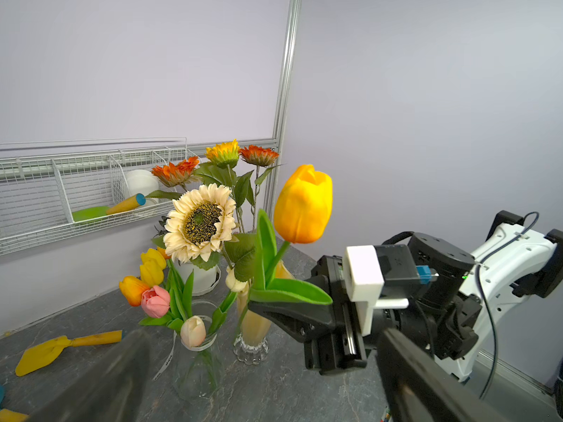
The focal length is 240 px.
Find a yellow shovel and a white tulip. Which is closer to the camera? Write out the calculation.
Yellow shovel: at (42, 354), depth: about 52.7 cm
White tulip: at (192, 333), depth: about 31.5 cm
Compare the depths: 31.5 < 52.7
Answer: white tulip
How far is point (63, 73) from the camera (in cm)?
50.1
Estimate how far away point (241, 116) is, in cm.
88.6
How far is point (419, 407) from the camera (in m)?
0.070
